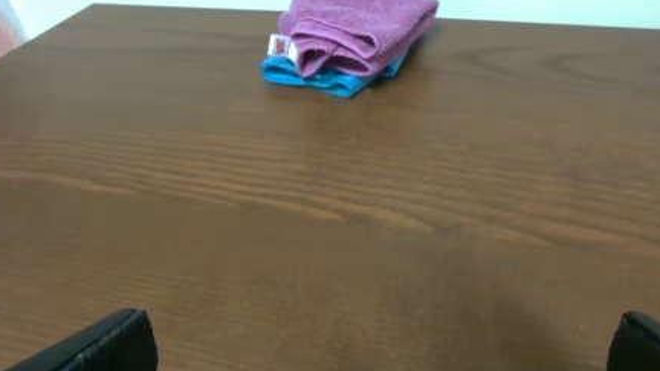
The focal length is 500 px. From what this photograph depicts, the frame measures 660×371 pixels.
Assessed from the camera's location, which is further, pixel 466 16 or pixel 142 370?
pixel 466 16

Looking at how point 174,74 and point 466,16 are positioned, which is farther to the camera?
point 466,16

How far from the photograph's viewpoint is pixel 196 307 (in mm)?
301

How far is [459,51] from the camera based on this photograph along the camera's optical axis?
517 millimetres

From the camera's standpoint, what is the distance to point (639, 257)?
0.289 metres

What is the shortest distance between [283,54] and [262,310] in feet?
0.848

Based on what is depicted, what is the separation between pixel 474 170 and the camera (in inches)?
14.48

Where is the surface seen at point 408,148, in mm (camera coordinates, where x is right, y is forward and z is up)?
(64, 396, 30)

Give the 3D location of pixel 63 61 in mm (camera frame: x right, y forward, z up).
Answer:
(-298, 579, 140)

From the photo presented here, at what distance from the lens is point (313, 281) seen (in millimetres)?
306

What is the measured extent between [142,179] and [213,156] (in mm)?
55

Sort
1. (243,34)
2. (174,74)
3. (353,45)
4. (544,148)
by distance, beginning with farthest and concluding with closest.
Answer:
1. (243,34)
2. (174,74)
3. (353,45)
4. (544,148)

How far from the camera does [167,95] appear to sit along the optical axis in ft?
1.636

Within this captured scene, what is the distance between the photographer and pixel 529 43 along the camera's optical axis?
515mm

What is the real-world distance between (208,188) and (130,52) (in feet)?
0.942

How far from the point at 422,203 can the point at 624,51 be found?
12.56 inches

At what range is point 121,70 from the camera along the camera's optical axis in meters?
0.549

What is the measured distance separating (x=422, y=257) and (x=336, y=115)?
179 mm

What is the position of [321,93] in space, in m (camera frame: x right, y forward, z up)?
(-0.007, 0.474, 0.088)

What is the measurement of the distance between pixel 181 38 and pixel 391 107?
0.299 m

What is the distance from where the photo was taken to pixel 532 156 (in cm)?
37.2

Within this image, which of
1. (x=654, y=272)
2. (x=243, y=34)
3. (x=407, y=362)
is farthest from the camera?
(x=243, y=34)
